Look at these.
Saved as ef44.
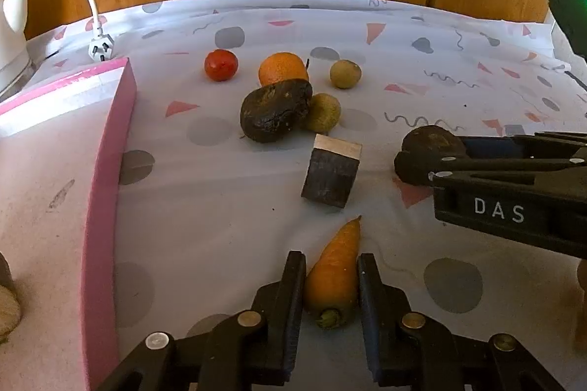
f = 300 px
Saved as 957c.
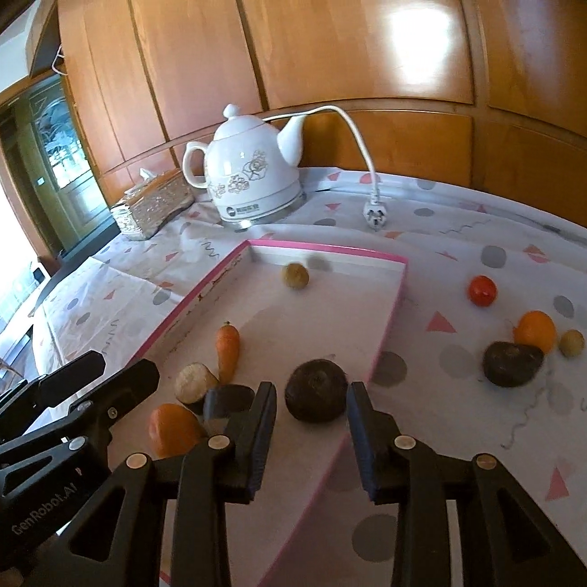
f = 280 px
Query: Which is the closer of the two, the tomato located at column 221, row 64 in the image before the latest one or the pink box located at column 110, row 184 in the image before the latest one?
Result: The nearer one is the pink box.
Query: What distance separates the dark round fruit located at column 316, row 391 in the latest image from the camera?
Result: About 16.7 cm from the camera.
